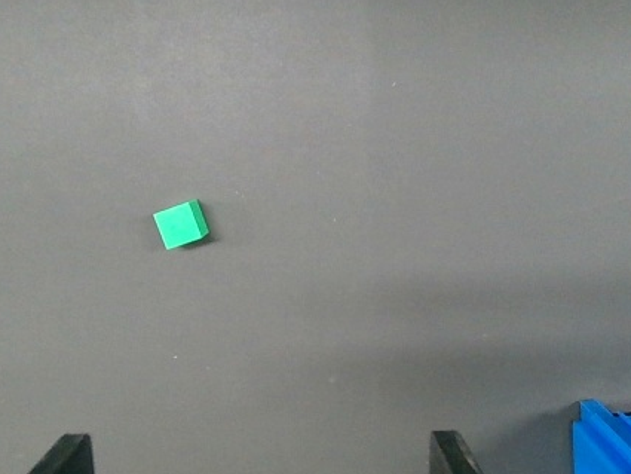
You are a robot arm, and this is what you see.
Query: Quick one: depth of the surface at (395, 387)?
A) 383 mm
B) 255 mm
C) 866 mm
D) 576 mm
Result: D
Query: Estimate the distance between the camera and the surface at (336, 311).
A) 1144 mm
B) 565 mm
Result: B
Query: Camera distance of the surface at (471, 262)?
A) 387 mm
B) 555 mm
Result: B
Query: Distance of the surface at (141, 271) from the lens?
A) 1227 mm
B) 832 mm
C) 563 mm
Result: C
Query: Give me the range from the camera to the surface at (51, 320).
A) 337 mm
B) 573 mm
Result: B
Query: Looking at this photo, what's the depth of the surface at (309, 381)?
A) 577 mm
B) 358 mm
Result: A
